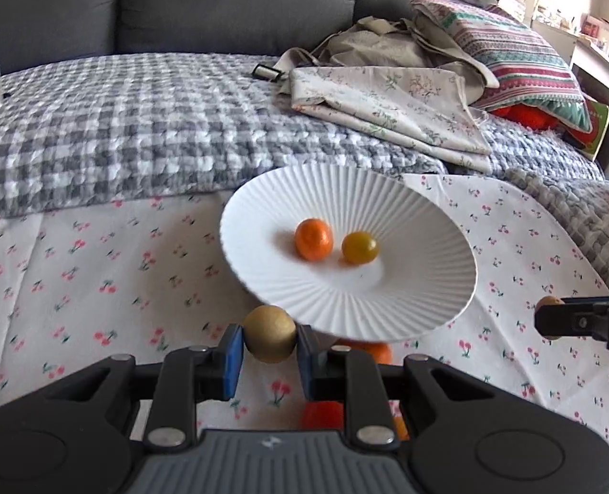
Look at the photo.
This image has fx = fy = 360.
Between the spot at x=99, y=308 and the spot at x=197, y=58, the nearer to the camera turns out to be the spot at x=99, y=308.
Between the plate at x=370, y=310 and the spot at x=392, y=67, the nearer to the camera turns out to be the plate at x=370, y=310.
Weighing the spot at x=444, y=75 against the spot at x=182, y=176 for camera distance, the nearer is the spot at x=182, y=176.
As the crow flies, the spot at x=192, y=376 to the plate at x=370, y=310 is 18.8 cm.
